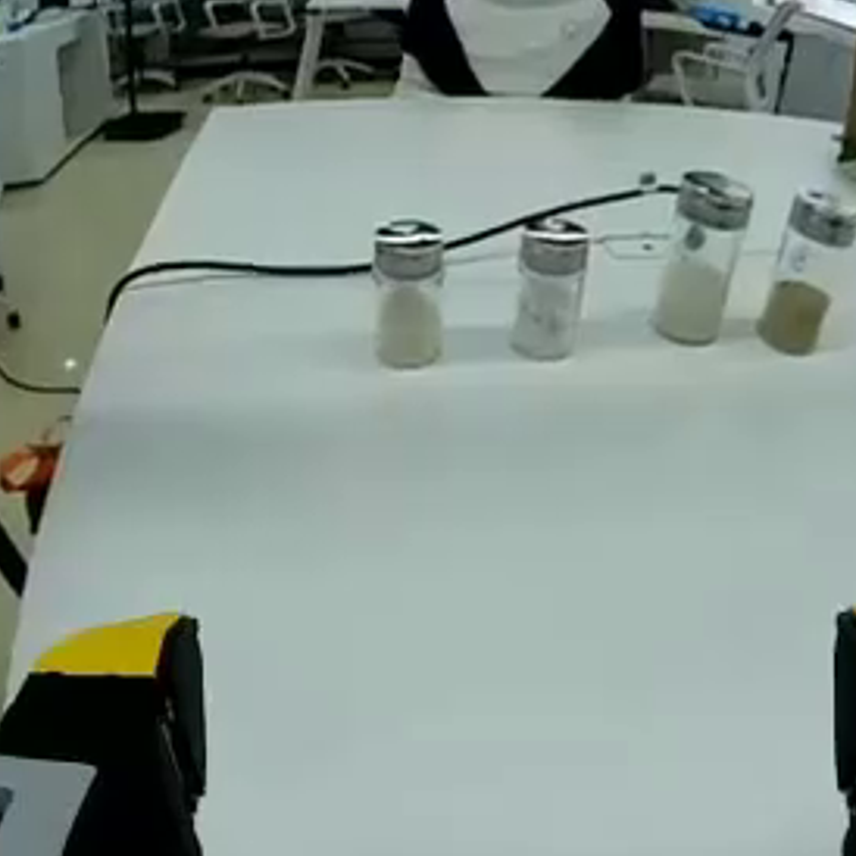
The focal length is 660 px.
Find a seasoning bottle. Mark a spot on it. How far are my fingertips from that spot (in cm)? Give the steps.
Where the fingertips would meet: pixel (512, 590), depth: about 12.4 cm
Seasoning bottle: pixel (713, 207), depth: about 44.3 cm
Ahead = object depth - fingertip depth = 44.3 - 12.4 = 31.9 cm
Right of the fingertips: about 13.5 cm
Down from the fingertips: about -14.1 cm
Distance = sqrt(ahead^2 + right^2 + down^2) = sqrt(31.9^2 + 13.5^2 + (-14.1)^2) = 37.4 cm
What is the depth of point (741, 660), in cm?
27.6
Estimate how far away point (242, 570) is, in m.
0.292
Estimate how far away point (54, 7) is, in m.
3.559
